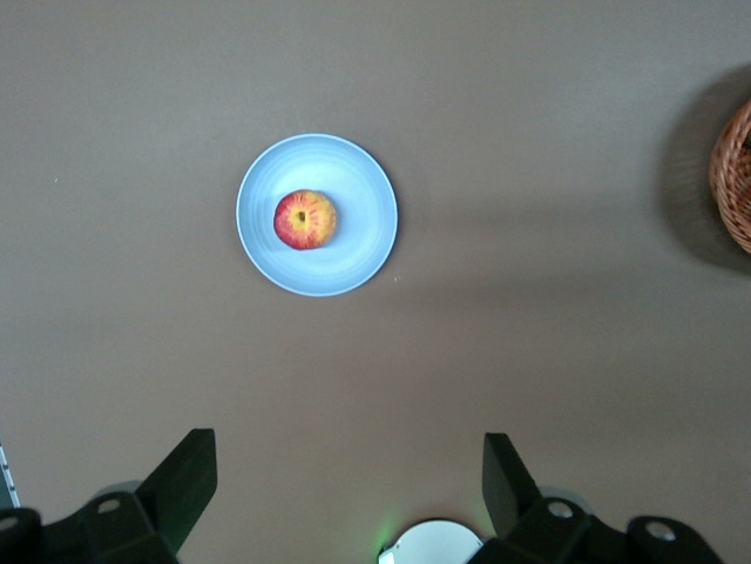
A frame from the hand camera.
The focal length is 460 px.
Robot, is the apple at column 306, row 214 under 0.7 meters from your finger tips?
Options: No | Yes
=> Yes
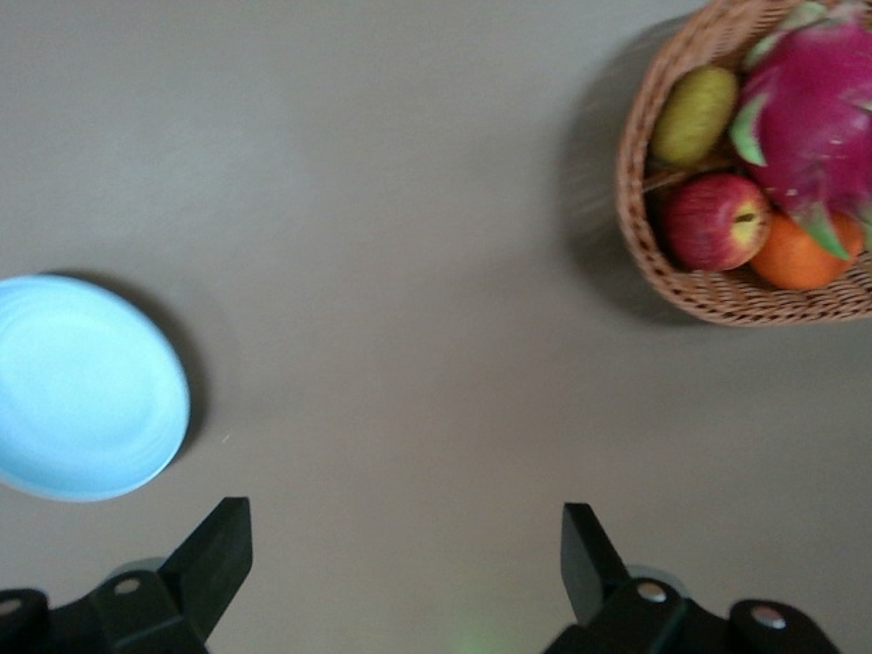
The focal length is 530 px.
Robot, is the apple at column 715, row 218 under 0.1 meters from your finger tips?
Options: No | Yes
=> No
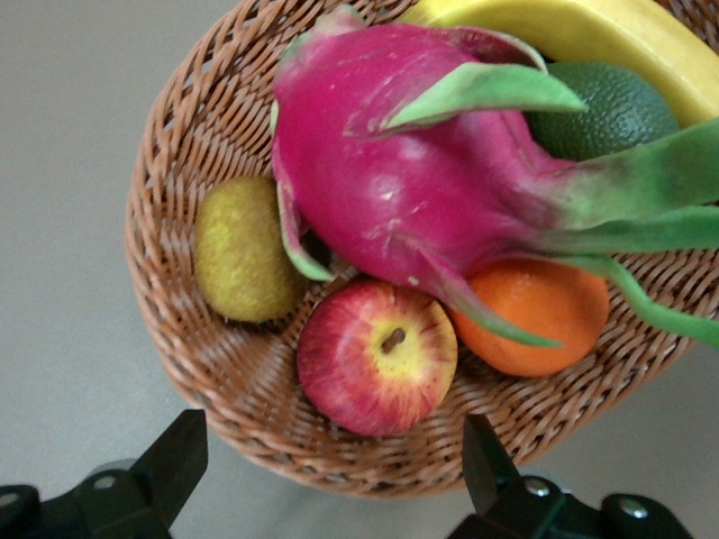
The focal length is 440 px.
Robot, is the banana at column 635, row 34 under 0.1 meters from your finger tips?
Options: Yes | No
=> No
